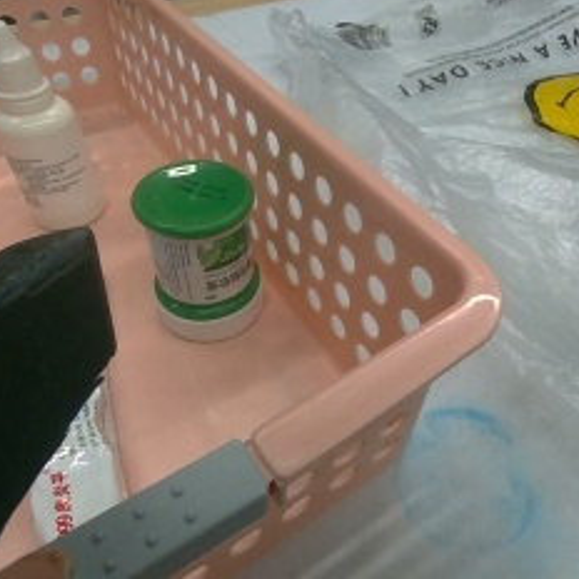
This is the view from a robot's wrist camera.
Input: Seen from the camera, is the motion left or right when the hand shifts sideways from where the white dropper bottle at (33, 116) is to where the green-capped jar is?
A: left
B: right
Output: B
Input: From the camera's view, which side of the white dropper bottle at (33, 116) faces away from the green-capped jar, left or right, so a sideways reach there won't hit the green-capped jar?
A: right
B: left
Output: B
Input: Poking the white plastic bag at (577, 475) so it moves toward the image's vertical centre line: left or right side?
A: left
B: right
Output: B
